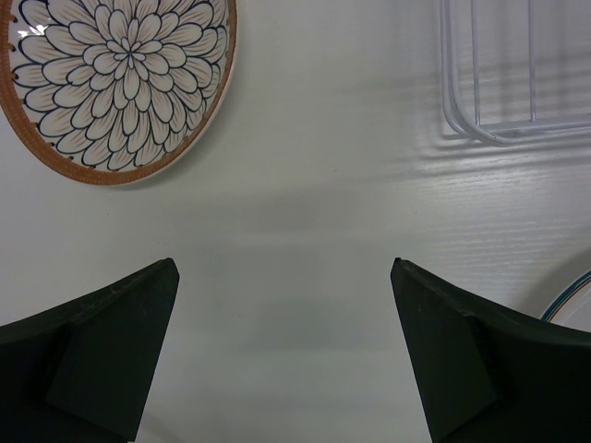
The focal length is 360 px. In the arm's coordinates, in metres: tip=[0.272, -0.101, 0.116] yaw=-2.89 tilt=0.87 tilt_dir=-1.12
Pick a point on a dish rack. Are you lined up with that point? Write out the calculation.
Dish rack: pixel (515, 65)
Where the gripper would land if lowered straight down: (323, 243)
Error right in the picture ≈ 0.121 m
Error up in the picture ≈ 0.112 m
Picture right, in the arm's axes = (cos(yaw), sin(yaw)) = (cos(-2.89), sin(-2.89)) = (-0.969, -0.249)
Picture up, in the arm's axes = (-sin(yaw), cos(yaw)) = (0.249, -0.969)
Move = error right · picture right + error up · picture up = 0.121 · (-0.969, -0.249) + 0.112 · (0.249, -0.969) = (-0.089, -0.139) m
Target = tip + move = (0.272, -0.101) + (-0.089, -0.139) = (0.183, -0.240) m
Length of the move = √((-0.089)² + (-0.139)²) = 0.165 m
Lined up (within 0.02 m)? 0.165 ≥ 0.02, so no
